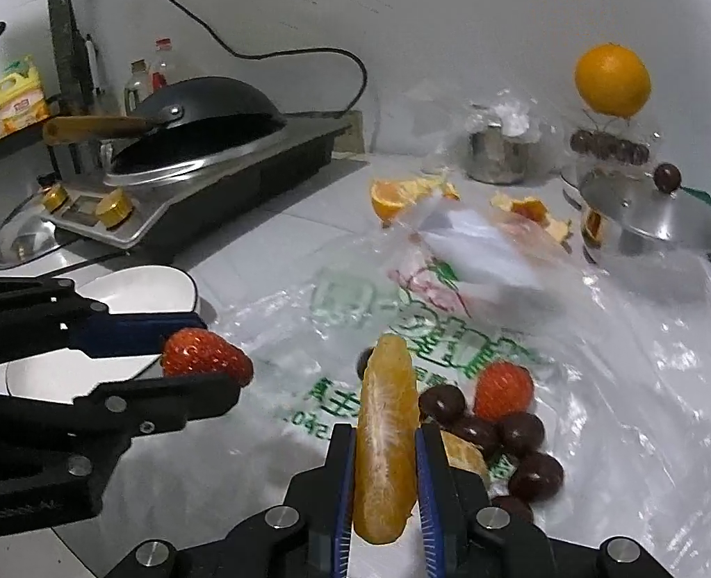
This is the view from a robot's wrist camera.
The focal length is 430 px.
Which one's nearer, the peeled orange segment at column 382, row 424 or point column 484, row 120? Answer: the peeled orange segment at column 382, row 424
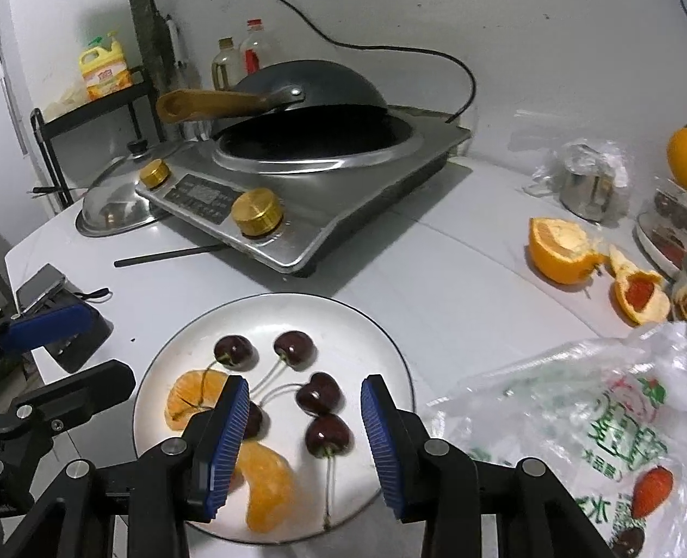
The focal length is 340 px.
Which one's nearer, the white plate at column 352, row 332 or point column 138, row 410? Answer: point column 138, row 410
